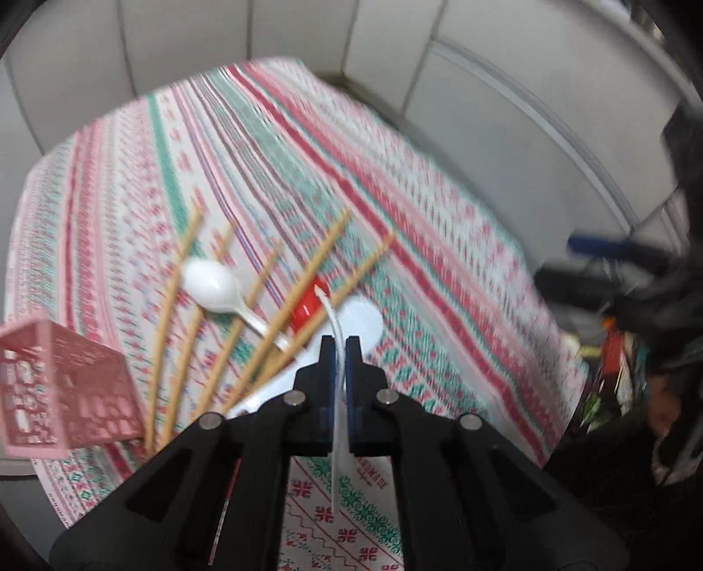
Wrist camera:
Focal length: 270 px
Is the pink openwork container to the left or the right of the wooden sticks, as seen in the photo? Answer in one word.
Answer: Left
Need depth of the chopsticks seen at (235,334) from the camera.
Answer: It's 194 mm away.
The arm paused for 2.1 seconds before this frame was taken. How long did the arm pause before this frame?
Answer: The arm paused for 2.1 seconds.
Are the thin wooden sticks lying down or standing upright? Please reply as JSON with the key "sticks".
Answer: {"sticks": "lying down"}
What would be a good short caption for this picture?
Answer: Gripper above utensils on patterned cloth
